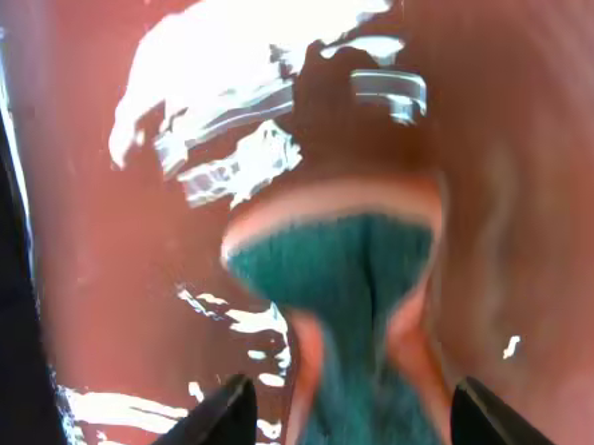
Up/down (gripper camera) from the tool axis to the sponge located at (336, 267) = Up.
the sponge located at (336, 267) observed depth = 0.089 m.
